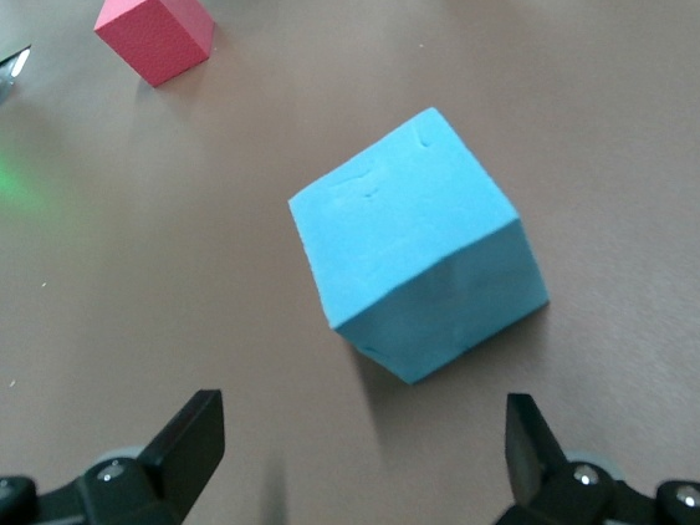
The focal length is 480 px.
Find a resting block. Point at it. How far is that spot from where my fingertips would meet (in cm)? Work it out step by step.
Where the fingertips would meet: at (369, 403), depth: about 16.4 cm
Resting block: at (424, 266), depth: about 13.6 cm
Forward = object depth - fingertip depth = 13.6 - 16.4 = -2.8 cm
Right of the fingertips: about 1.7 cm
Down from the fingertips: about -4.9 cm
Total distance = sqrt(forward^2 + right^2 + down^2) = sqrt((-2.8)^2 + 1.7^2 + (-4.9)^2) = 5.9 cm
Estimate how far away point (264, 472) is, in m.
0.19
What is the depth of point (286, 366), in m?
0.21
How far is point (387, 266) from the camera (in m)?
0.14
